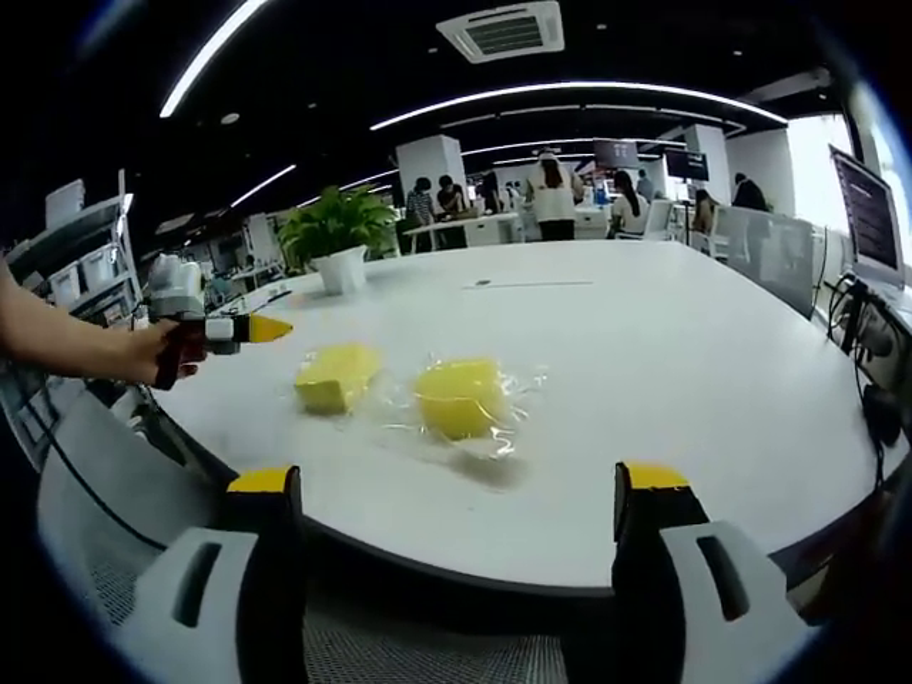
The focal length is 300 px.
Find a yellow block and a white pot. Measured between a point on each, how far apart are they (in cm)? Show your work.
Yellow block: pixel (460, 395), depth ≈ 25.1 cm
White pot: pixel (339, 270), depth ≈ 82.2 cm
Difference in the image plane ≈ 42.8 cm
Depth difference = 82.2 - 25.1 = 57.1 cm
Total distance = sqrt(difference in the image plane^2 + depth difference^2) = sqrt(42.8^2 + 57.1^2) = 71.4 cm
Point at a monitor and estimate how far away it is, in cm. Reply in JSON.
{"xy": [686, 164], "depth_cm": 218.9}
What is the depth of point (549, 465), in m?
0.21
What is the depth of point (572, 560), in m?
0.13
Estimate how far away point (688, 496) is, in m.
0.06
